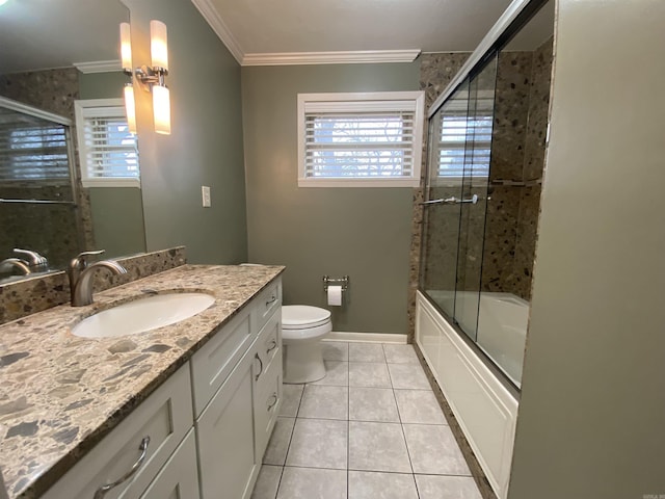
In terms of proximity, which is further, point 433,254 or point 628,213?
point 433,254

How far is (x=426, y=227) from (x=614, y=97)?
6.02 feet

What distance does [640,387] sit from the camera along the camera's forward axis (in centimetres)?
47

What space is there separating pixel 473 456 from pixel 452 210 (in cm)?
147

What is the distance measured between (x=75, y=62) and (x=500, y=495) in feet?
7.24

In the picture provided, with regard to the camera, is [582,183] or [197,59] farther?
[197,59]

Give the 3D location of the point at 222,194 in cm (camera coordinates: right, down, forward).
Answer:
(-79, -39, 201)

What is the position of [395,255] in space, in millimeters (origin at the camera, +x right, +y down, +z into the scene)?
(546, 50, 2412)

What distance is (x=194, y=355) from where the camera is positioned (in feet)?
2.19

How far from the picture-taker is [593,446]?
569 millimetres

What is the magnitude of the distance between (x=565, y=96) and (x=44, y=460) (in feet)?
3.80

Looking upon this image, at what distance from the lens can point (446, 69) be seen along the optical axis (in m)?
2.20

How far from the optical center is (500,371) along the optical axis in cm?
115

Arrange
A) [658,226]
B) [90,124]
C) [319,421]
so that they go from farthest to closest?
[319,421] → [90,124] → [658,226]

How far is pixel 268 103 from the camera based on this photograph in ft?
7.59

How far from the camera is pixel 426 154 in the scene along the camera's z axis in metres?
2.29

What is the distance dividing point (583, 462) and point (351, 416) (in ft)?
4.02

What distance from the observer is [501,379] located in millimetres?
1104

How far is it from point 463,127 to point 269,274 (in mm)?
1652

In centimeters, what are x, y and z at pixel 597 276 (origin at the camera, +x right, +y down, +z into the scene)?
(54, 5, 56)

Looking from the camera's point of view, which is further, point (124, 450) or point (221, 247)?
point (221, 247)

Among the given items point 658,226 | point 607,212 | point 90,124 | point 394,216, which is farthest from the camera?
point 394,216

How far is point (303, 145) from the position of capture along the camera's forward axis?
234 cm
